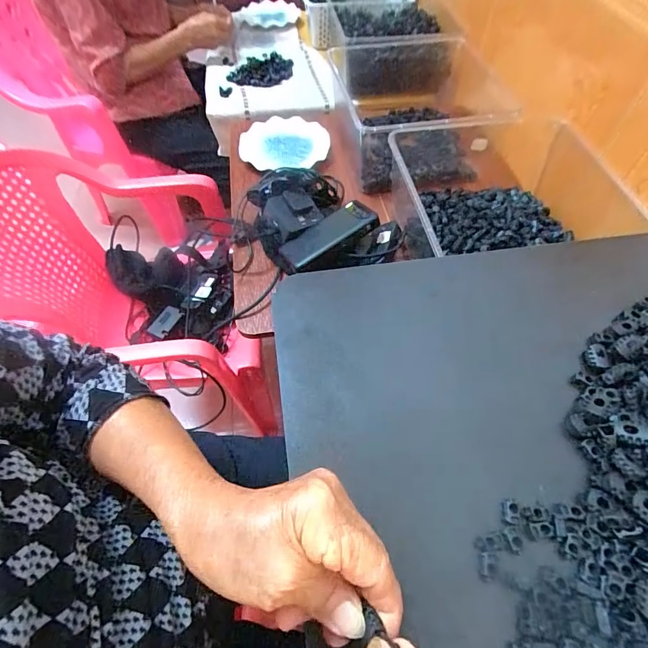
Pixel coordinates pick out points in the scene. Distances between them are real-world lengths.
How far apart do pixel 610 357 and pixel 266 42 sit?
129.6 centimetres

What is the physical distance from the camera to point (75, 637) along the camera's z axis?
0.21 meters

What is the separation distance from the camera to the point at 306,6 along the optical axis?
115.6 cm

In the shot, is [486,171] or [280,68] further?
[280,68]

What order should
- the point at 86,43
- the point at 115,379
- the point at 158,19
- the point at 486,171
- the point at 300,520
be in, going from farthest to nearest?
the point at 158,19 > the point at 86,43 > the point at 486,171 > the point at 115,379 > the point at 300,520

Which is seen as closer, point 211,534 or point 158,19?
point 211,534

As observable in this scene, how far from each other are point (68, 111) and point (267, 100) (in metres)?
0.56

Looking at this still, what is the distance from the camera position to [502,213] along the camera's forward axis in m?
0.65

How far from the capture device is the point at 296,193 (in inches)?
25.05

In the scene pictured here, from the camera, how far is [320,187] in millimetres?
695

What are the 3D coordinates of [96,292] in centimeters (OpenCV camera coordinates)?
(-49.0, -6.8, 82.2)

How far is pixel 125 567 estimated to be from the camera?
0.26m

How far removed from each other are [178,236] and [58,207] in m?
0.67

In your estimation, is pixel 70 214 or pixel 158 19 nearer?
pixel 70 214

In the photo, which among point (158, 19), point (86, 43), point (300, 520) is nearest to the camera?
point (300, 520)

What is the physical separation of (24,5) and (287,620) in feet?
5.43

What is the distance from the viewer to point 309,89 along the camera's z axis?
102.8 cm

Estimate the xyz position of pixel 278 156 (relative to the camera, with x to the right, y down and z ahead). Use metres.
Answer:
(-0.098, -0.360, 0.818)

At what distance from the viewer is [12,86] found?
103.5cm

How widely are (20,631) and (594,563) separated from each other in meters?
0.31

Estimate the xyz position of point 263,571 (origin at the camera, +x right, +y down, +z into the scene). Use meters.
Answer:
(-0.027, 0.109, 0.168)

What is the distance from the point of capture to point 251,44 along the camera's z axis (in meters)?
1.17

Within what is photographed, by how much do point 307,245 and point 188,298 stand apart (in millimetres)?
332
